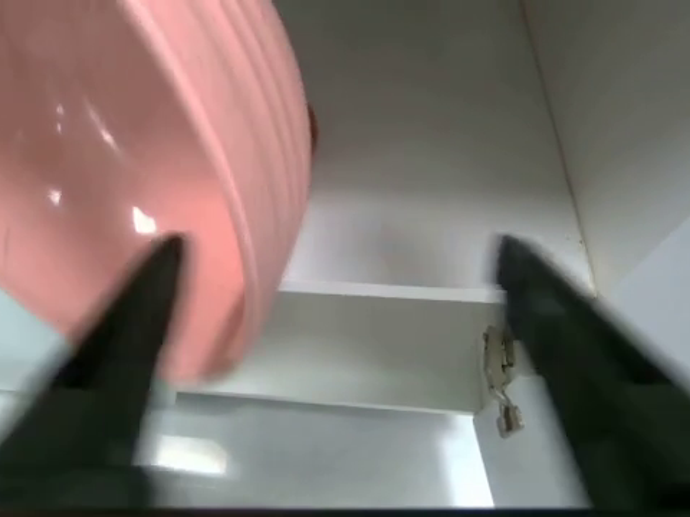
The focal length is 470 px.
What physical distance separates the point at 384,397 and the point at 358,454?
0.135 metres

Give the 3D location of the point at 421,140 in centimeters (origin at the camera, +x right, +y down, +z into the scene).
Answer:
(5.6, -8.7, 35.0)

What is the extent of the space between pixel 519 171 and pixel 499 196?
28mm

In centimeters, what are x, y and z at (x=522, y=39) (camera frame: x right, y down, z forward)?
(15.0, -18.7, 40.8)

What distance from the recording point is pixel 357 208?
0.318m

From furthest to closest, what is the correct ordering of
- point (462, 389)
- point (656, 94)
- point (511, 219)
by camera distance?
point (462, 389), point (511, 219), point (656, 94)

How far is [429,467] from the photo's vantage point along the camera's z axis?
1.935 feet

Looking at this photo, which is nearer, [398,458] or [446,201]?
[446,201]

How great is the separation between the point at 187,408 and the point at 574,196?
1.764ft

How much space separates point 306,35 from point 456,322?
1.120 feet

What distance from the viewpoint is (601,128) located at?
0.904 ft

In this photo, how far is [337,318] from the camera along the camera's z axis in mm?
552

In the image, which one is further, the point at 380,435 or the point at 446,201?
the point at 380,435

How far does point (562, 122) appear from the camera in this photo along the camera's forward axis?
13.12 inches

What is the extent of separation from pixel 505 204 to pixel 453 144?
0.063 metres

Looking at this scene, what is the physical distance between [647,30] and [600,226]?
10.0 cm

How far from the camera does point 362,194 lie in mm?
324

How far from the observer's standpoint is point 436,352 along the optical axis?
528mm

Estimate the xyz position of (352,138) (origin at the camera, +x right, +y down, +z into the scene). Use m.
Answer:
(0.005, -0.090, 0.351)

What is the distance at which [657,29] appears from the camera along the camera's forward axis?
225 millimetres

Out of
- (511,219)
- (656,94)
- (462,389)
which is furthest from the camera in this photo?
(462,389)

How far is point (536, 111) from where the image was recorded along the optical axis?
36.5cm

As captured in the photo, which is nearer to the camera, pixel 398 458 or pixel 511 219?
pixel 511 219
